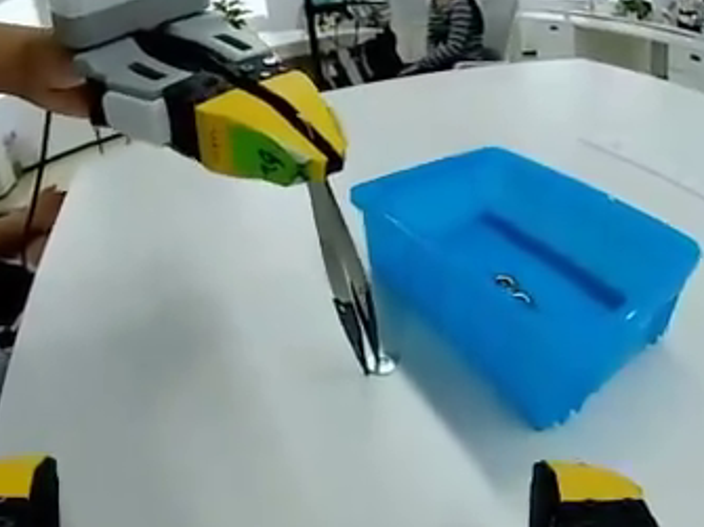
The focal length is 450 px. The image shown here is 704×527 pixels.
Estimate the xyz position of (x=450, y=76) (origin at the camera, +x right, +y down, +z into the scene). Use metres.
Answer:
(0.197, -0.357, 0.789)

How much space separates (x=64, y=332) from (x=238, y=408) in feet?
0.496

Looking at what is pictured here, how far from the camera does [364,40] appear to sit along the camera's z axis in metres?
2.152

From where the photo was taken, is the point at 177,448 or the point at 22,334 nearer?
the point at 177,448

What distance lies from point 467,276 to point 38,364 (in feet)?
0.832

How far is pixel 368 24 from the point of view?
6.966 feet

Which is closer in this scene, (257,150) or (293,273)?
(257,150)

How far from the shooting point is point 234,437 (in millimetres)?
179

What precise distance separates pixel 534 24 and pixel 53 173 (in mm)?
4184

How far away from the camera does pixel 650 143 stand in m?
0.433

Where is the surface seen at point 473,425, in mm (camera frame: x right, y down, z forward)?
(53, 68, 175)

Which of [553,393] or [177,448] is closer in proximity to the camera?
[553,393]

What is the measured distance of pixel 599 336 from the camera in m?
0.138

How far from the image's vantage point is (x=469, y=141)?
0.460 m

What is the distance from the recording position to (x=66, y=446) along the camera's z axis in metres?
0.172

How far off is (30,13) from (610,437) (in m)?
4.831

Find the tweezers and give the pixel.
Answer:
[341, 278]

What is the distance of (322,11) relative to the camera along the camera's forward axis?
67.01 inches
